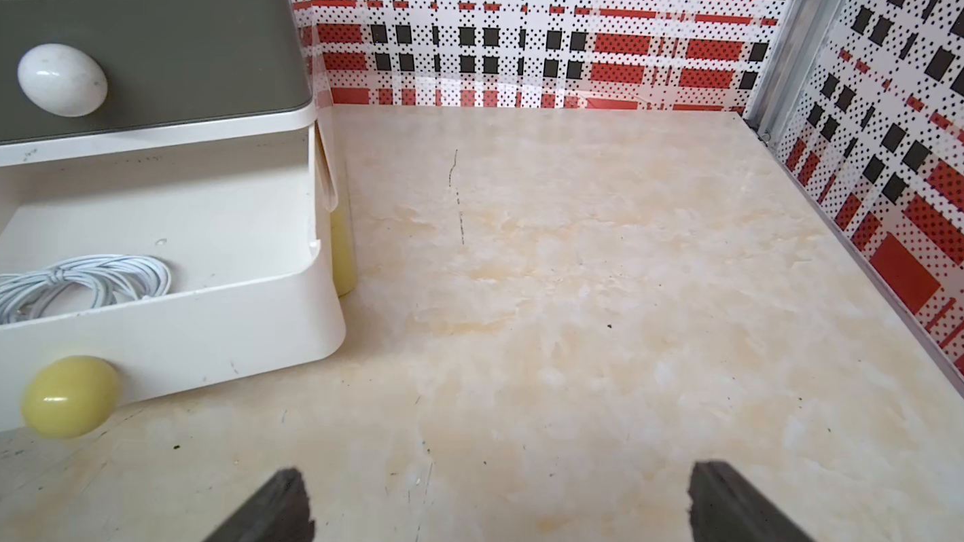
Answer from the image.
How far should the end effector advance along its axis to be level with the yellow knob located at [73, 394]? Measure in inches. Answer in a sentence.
To be level with the yellow knob located at [73, 394], the gripper must still advance 2.7 in.

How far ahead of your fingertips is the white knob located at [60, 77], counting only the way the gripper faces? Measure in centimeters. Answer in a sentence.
The fingertips would come level with the white knob located at [60, 77] after a forward move of 14.0 cm.

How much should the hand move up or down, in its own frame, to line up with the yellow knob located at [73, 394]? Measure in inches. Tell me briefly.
It's 1.5 in down in the gripper's frame.

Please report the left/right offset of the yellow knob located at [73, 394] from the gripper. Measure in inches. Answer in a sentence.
To be in line with the yellow knob located at [73, 394], the fingertips should slide 6.4 in left.

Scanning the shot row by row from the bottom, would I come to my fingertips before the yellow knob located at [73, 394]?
Yes.

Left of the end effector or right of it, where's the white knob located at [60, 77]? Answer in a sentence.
To center on the white knob located at [60, 77], the arm must translate left.

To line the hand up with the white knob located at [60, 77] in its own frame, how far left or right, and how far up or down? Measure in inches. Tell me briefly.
The gripper should go 7.5 in left and 2.3 in up.

